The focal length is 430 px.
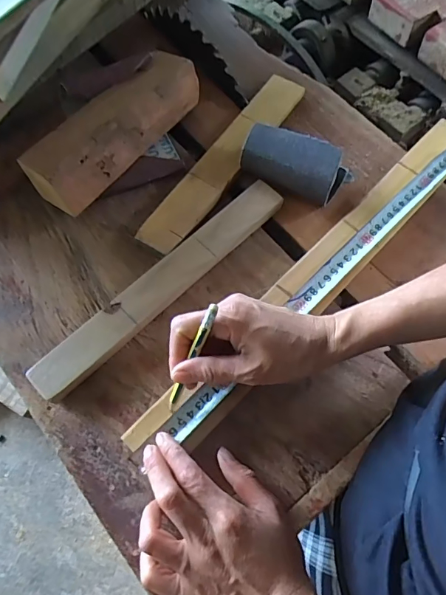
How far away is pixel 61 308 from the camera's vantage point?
16.51 inches

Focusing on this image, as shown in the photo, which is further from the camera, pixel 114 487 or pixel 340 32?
pixel 340 32

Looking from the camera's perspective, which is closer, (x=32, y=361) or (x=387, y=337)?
(x=387, y=337)

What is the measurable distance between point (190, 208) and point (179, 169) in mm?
57

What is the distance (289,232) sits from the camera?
0.458 meters

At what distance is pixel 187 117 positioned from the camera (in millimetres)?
502

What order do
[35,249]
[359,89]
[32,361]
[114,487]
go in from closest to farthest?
[114,487] → [32,361] → [35,249] → [359,89]

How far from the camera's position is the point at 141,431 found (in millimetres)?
363

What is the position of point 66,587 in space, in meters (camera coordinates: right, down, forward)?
(-0.376, 0.696, 1.040)

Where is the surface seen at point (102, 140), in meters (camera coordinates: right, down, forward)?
(-0.119, -0.155, 0.427)

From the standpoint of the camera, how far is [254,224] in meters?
0.442

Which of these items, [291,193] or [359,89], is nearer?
[291,193]

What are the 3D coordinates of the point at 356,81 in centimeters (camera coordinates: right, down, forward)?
(20.0, -32.3, 65.0)

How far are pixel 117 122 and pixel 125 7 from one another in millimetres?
237

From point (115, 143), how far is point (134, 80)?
0.070 metres

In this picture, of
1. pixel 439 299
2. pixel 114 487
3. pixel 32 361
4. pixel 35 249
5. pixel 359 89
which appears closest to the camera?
pixel 439 299

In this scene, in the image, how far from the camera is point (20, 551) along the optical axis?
106.9 centimetres

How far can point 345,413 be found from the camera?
1.268 ft

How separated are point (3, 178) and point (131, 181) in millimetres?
134

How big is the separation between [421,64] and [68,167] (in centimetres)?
51.3

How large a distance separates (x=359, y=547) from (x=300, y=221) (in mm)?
300

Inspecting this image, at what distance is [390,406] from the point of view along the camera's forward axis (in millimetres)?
388

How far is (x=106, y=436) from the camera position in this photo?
37.5 cm
